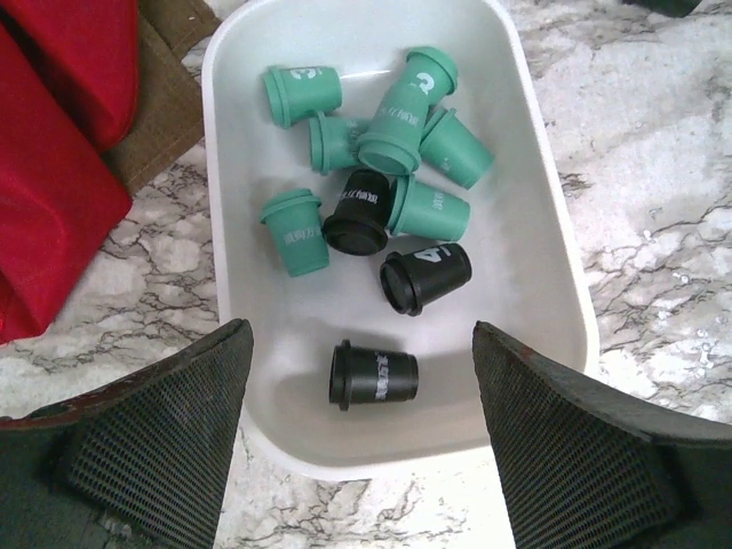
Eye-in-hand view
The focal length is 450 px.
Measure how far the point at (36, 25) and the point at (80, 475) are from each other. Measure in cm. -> About 25.0 centimeters apart.
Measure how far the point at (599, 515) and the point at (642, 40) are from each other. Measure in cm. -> About 33.9 centimeters apart.
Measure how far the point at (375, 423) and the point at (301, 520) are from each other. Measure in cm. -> About 6.6 centimeters apart.
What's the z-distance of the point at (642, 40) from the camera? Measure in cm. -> Looks like 30.0 centimeters.
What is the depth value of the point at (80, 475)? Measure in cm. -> The point at (80, 475) sits about 6.1 centimeters away.
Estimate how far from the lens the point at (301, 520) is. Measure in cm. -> 23.7 centimeters, roughly.
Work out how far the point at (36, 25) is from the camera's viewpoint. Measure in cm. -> Estimated at 21.8 centimeters.
